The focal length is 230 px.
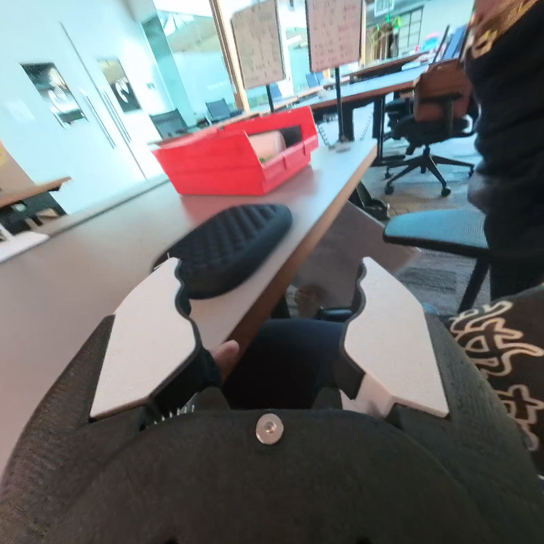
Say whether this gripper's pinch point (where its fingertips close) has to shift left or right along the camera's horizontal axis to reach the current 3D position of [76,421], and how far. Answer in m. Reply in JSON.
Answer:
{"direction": "left", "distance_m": 0.046}

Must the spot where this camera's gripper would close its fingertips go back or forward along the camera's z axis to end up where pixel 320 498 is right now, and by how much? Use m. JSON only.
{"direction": "back", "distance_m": 0.103}

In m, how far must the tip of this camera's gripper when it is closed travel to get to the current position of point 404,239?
0.268

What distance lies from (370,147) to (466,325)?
48.7 cm

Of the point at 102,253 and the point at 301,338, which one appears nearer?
the point at 301,338

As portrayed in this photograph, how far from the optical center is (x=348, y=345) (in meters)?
0.072

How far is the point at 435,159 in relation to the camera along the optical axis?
1872mm

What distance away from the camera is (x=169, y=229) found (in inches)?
15.15

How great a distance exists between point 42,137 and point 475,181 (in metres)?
5.280

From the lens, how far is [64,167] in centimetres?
373.5

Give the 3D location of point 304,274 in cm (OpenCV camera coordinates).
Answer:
(12.8, 1.1, 91.0)

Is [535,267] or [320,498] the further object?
[535,267]

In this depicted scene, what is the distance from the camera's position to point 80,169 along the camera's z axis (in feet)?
12.793

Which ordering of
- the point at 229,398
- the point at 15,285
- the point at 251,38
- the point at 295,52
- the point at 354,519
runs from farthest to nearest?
the point at 295,52 > the point at 251,38 > the point at 15,285 > the point at 229,398 > the point at 354,519

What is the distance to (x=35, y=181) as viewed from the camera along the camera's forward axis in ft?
11.516

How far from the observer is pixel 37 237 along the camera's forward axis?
518 mm

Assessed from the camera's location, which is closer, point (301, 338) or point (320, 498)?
point (320, 498)

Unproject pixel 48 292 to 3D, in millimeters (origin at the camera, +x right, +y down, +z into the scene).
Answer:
(-295, 27, 302)

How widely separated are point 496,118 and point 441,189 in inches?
78.19

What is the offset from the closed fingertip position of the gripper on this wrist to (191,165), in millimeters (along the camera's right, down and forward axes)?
(-158, -200, 305)

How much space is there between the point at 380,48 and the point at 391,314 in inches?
224.38

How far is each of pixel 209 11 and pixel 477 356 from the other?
7.329 m

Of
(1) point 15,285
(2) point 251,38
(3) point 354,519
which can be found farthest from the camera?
(2) point 251,38

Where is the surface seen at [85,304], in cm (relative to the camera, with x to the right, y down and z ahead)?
(-21.0, 3.7, 25.7)

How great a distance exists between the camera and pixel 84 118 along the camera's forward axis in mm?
3828

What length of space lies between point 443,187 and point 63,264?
216.4cm

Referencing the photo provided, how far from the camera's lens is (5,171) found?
359.7cm
